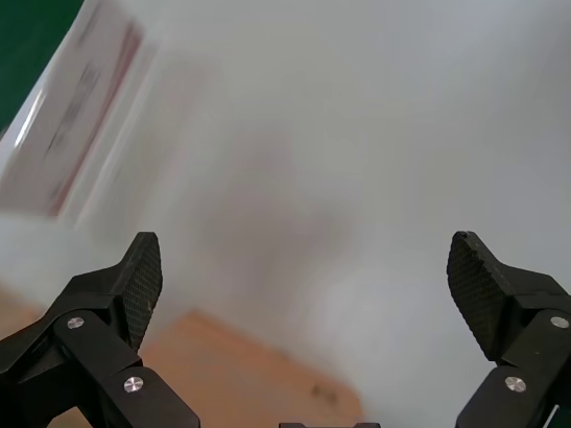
point (219, 291) camera range ... 38.3 centimeters
point (411, 104) depth ... 39.4 centimeters
sensor-to-point (334, 72) distance ... 39.1 centimeters
point (412, 398) depth from viewpoint ... 39.4 centimeters
